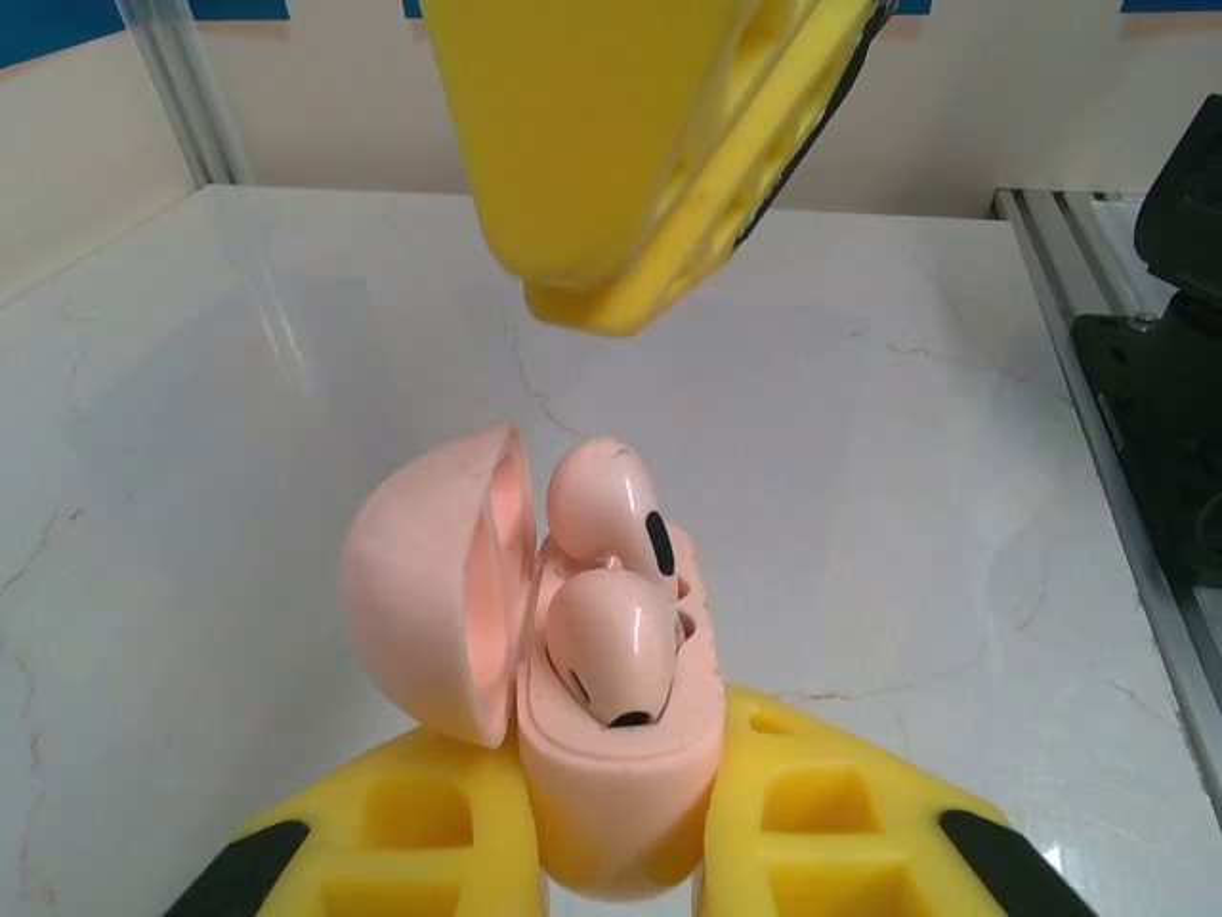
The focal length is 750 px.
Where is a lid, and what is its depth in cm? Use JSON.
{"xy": [440, 549], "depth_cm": 6.9}
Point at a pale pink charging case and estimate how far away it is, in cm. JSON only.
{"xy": [447, 587], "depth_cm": 6.5}
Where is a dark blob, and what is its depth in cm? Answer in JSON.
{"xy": [663, 543], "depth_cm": 8.7}
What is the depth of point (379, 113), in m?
0.689
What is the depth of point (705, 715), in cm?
6.8
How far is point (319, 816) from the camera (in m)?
0.064
